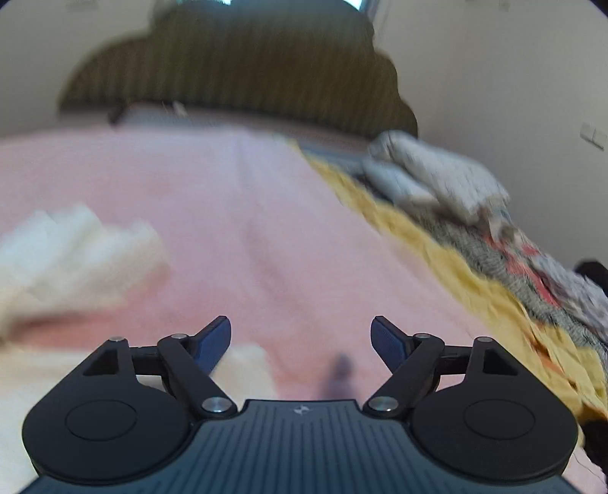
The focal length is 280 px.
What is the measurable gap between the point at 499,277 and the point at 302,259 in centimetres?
35.8

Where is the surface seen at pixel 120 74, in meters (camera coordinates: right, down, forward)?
(-0.792, -0.795, 0.862)

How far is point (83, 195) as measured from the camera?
0.248m

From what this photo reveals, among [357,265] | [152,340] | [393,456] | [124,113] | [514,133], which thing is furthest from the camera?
[514,133]

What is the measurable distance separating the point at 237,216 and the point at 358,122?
1.463m

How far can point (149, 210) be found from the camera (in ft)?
0.854

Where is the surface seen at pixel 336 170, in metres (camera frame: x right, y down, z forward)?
(0.071, -0.170, 0.547)

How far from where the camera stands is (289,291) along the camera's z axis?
0.215m

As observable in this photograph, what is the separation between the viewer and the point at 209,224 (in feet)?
0.876

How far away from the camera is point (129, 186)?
289 mm

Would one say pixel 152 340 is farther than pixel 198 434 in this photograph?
Yes

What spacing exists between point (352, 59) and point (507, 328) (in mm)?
1515

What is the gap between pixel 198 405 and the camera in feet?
0.183

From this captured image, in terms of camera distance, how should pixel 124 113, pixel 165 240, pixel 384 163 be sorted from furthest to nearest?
1. pixel 124 113
2. pixel 384 163
3. pixel 165 240

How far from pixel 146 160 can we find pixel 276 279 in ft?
1.003

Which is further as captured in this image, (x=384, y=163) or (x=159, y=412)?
(x=384, y=163)

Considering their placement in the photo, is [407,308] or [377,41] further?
[377,41]

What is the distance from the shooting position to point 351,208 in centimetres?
38.9

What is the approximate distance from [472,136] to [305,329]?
1783 millimetres

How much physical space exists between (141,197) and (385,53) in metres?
1.650

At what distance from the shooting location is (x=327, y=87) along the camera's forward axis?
4.288 ft

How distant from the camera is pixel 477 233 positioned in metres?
0.548

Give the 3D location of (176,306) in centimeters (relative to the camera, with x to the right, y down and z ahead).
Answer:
(-8.3, 3.4, 17.4)
